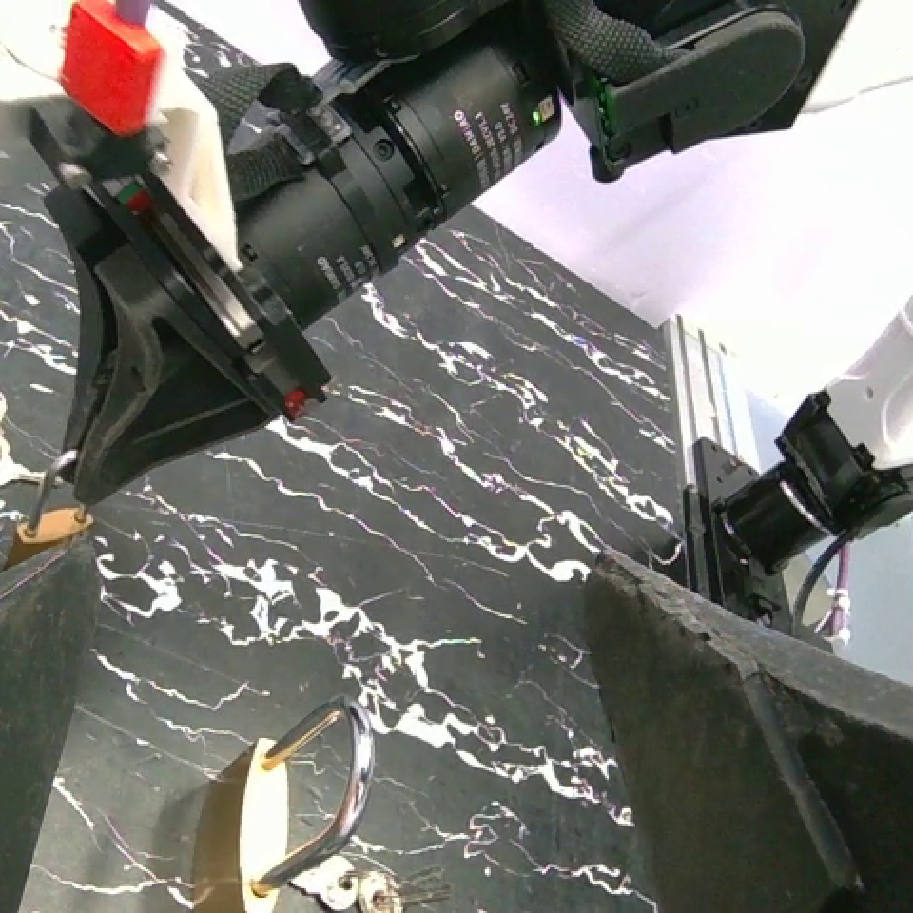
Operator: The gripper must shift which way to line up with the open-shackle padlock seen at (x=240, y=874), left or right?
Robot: Left
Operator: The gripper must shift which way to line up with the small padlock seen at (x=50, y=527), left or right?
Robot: Left
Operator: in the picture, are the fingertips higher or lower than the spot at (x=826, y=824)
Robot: Higher
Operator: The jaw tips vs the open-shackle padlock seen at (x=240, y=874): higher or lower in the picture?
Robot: Higher
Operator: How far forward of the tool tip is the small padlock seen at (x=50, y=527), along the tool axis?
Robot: ~11.5 cm
